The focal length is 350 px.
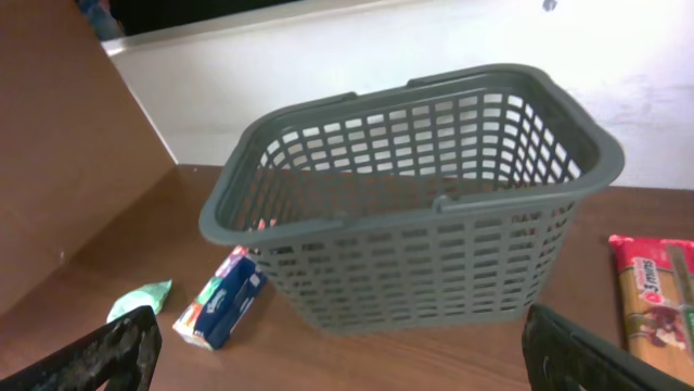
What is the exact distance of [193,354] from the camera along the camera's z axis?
590 millimetres

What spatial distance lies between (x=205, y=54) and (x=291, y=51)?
23.9 centimetres

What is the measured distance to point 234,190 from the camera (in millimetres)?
449

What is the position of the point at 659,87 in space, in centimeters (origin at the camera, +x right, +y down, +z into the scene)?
(47.7, -16.2, 52.7)

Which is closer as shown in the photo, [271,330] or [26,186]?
[271,330]

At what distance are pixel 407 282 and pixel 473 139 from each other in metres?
0.293

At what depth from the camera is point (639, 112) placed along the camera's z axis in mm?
559

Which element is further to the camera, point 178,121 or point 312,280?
point 178,121

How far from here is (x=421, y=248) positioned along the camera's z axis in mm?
377

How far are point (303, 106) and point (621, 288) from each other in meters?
0.538

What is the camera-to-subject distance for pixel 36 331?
72.1 cm

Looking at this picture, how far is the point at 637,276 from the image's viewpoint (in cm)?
47.9

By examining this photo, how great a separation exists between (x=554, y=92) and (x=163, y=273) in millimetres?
791

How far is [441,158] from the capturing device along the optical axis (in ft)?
2.002

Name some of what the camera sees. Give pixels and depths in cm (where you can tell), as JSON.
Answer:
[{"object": "tissue pack", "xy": [221, 304], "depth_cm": 58.8}, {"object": "green packet", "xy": [141, 299]}]

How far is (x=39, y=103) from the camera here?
82.5cm

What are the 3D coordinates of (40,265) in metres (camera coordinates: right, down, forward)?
(-0.739, 0.173, 0.849)
